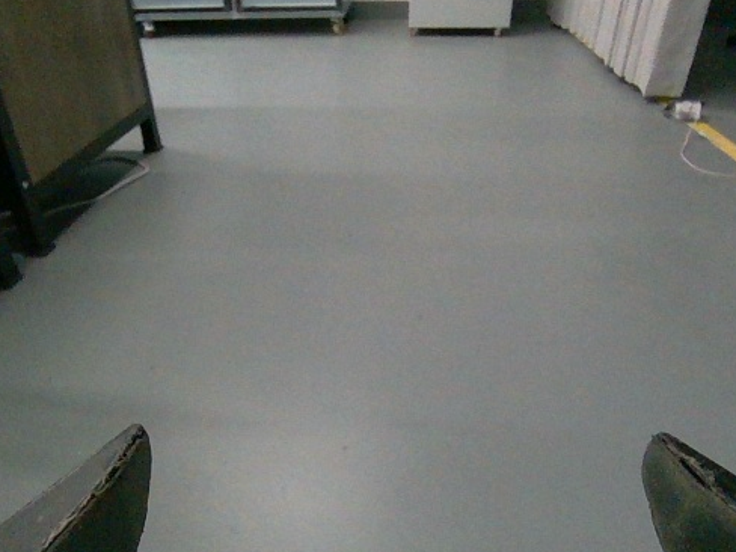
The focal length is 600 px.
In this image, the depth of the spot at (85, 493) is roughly 7.6 cm.
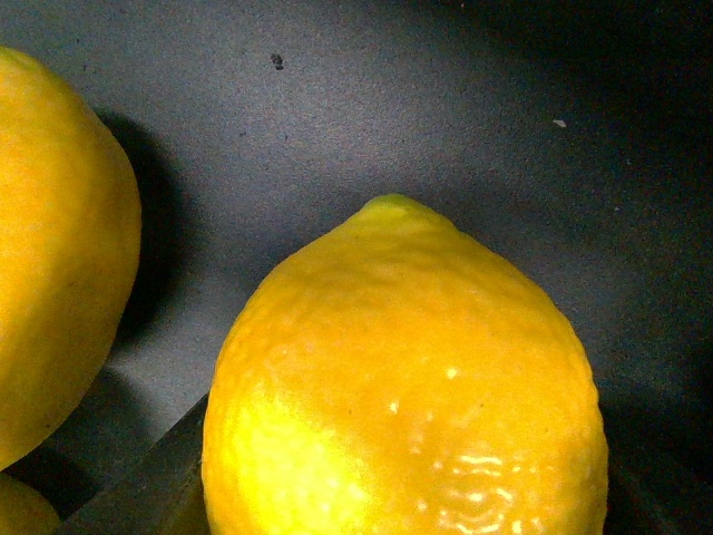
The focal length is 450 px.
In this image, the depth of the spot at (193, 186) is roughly 9.9 cm.
